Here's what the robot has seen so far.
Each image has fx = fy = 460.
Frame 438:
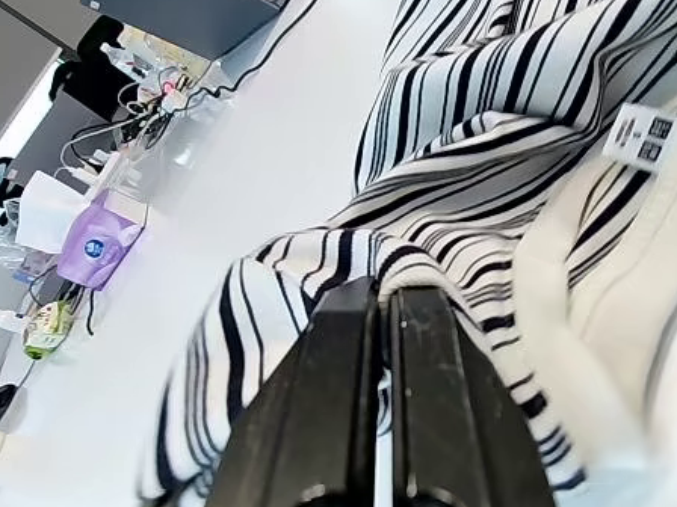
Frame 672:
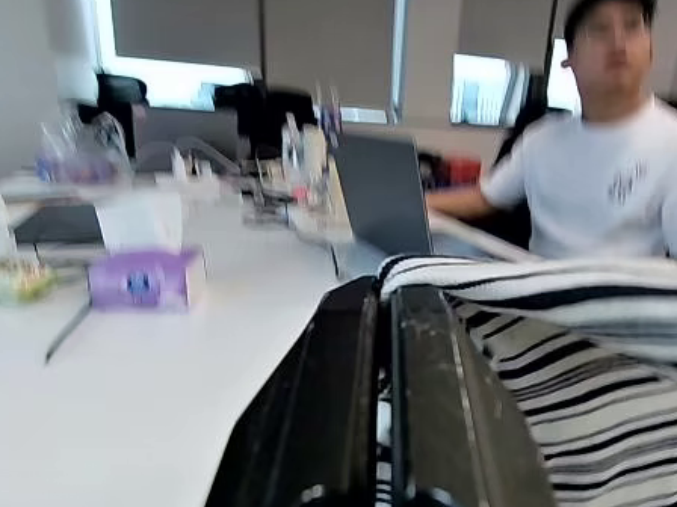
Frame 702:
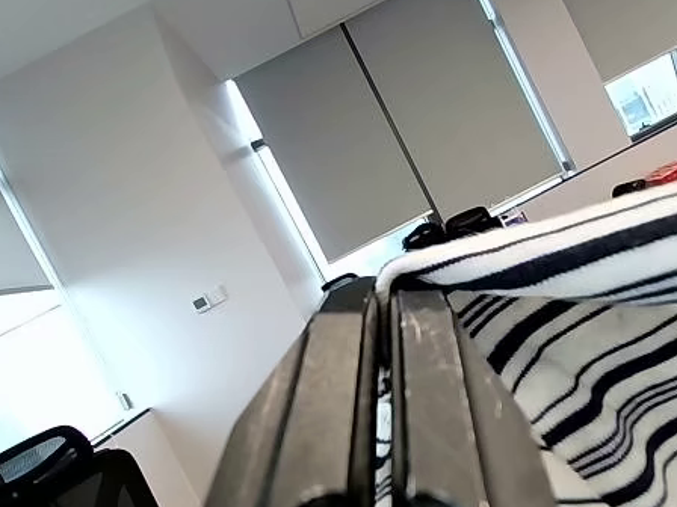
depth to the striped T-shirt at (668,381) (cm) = 10.0
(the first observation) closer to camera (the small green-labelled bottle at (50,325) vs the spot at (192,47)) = small green-labelled bottle at (50,325)
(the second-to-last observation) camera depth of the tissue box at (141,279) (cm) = 65.3
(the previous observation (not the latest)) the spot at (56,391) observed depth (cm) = 47.9
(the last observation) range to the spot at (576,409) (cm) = 10.7
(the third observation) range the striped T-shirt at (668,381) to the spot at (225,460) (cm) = 10.2
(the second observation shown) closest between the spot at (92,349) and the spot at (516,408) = spot at (516,408)
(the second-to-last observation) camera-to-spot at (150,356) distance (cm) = 54.2
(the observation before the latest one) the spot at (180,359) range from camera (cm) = 54.0
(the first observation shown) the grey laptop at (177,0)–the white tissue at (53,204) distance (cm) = 38.0
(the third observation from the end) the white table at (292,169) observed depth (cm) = 38.9
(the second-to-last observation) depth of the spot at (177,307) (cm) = 66.4
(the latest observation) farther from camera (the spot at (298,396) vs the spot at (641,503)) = spot at (641,503)
